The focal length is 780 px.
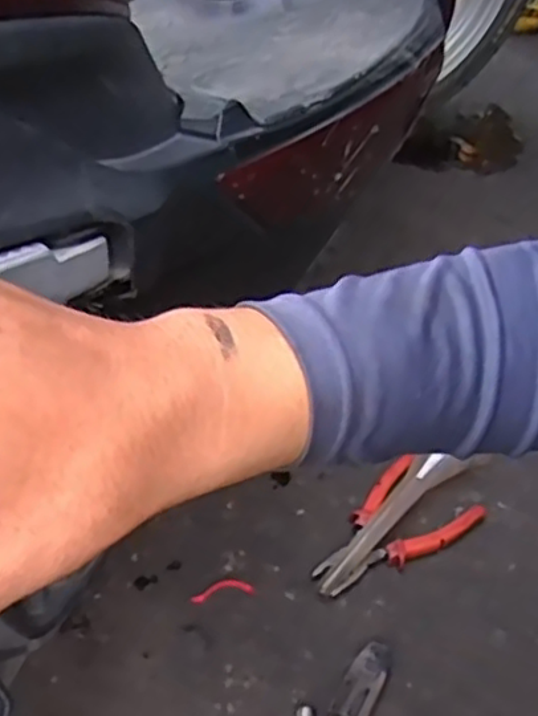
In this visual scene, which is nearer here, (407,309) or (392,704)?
(407,309)

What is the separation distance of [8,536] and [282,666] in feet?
1.741

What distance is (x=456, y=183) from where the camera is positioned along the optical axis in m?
1.230

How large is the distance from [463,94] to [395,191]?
26.1 centimetres

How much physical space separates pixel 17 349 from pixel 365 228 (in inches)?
38.69

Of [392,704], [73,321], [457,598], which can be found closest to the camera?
[73,321]

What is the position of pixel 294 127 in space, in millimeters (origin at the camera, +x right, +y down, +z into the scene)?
(16, -143, 506)

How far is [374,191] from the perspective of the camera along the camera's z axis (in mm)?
1164

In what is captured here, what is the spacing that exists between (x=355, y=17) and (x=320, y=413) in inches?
24.64

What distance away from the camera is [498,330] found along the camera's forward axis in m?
0.265

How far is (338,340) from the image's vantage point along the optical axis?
23.5cm

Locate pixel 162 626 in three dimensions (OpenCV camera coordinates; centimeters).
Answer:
(-9.3, 23.4, 66.5)

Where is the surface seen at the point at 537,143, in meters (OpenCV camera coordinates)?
(0.443, -0.350, 1.324)

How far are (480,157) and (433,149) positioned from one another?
13.0cm

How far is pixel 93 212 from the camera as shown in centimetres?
31.9

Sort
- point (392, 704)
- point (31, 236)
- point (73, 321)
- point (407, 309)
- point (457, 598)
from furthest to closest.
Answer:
point (457, 598)
point (392, 704)
point (31, 236)
point (407, 309)
point (73, 321)

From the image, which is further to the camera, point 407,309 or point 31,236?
point 31,236

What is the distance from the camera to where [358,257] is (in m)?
1.116

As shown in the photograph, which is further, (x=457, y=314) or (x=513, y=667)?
(x=513, y=667)

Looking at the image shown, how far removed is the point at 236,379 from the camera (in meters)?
0.219

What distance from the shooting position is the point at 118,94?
0.385 metres

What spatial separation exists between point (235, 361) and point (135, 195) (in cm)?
15.1

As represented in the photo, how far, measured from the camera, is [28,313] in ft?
0.644
